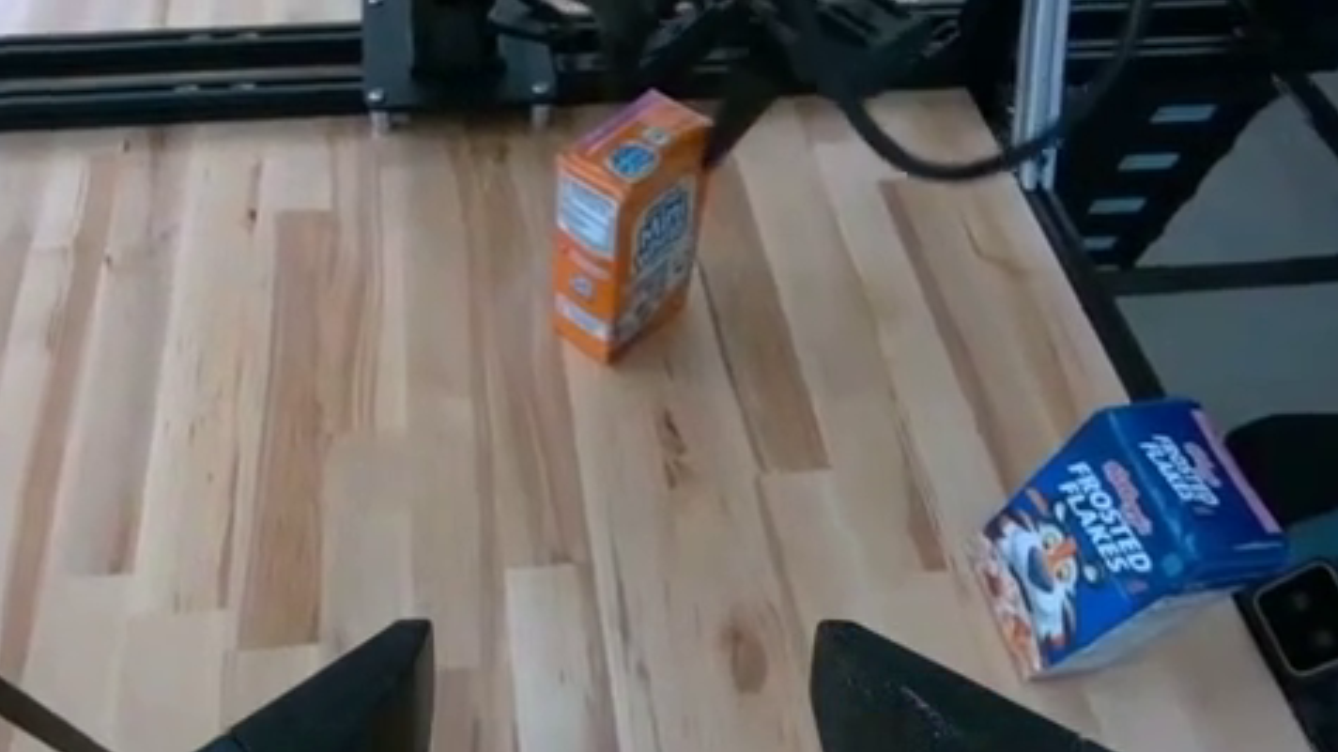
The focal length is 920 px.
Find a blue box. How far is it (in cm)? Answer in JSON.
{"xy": [1139, 528], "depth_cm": 34.5}
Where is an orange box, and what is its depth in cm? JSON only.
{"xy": [632, 170], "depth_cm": 41.4}
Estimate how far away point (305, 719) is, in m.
0.077
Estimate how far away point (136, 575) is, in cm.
44.1
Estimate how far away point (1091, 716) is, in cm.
42.0
